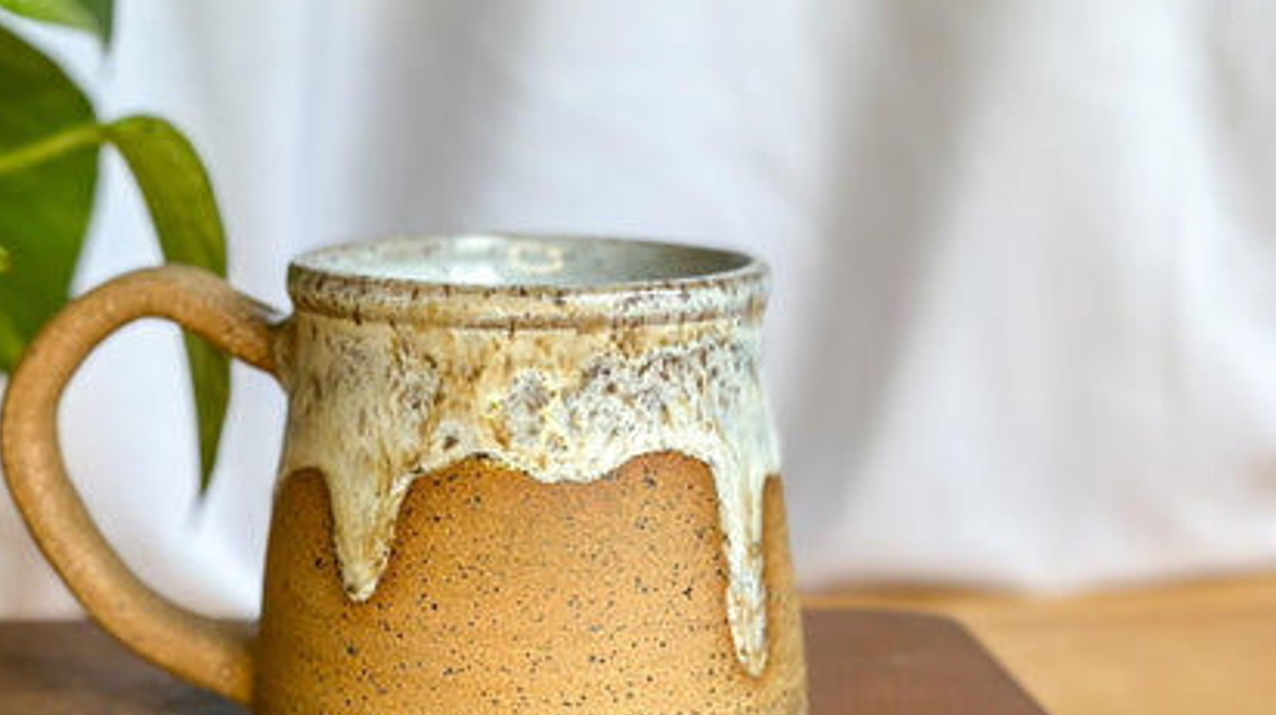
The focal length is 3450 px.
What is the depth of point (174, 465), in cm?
74.2
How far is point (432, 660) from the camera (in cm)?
52.1
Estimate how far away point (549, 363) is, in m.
0.52
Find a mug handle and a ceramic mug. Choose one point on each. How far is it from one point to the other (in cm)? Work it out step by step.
Mug handle: pixel (69, 509), depth ≈ 56.2 cm
Ceramic mug: pixel (478, 521), depth ≈ 52.0 cm
Offset across the image ≈ 6.6 cm
Depth offset = 56.2 − 52.0 = 4.2 cm
Distance = √(offset across the image² + depth offset²) = √(6.6² + 4.2²) = 7.8 cm
